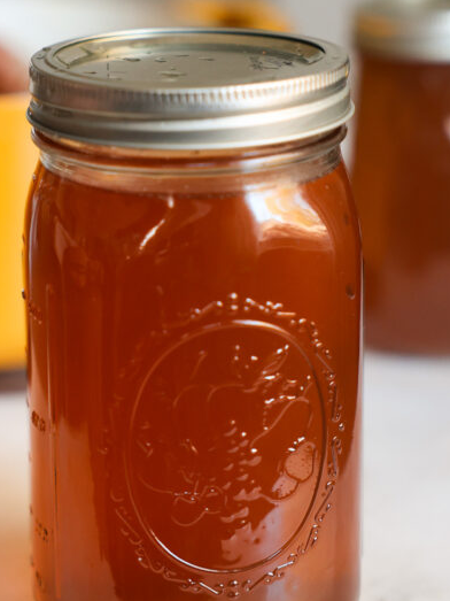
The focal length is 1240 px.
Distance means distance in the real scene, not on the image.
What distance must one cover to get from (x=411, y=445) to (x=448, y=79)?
245 millimetres

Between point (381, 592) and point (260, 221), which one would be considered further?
point (381, 592)

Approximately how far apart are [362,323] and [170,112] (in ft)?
0.49

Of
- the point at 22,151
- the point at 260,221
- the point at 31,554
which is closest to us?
the point at 260,221

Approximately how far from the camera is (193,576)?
0.52 meters

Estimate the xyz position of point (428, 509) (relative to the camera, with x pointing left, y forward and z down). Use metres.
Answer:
(-0.11, 0.69, 0.12)

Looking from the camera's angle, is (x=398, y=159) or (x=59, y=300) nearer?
(x=59, y=300)

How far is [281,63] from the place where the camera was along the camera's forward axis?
0.51 metres

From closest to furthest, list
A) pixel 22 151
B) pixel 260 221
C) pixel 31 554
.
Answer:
pixel 260 221 < pixel 31 554 < pixel 22 151

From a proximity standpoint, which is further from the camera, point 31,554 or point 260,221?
point 31,554

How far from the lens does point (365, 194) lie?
880mm

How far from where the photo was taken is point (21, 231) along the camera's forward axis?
2.57ft

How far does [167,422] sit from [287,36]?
18 cm

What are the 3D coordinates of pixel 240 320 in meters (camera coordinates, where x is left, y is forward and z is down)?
(-0.01, 0.49, 0.01)

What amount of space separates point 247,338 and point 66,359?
8cm

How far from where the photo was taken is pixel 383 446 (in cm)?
77

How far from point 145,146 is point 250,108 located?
0.04 meters

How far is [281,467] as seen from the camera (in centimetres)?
52

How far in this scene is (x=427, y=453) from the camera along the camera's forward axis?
2.49ft

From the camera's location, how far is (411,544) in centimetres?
66

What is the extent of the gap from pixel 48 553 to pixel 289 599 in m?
0.11

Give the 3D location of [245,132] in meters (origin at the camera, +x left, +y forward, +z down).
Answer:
(-0.01, 0.46, -0.06)

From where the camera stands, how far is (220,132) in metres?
0.46
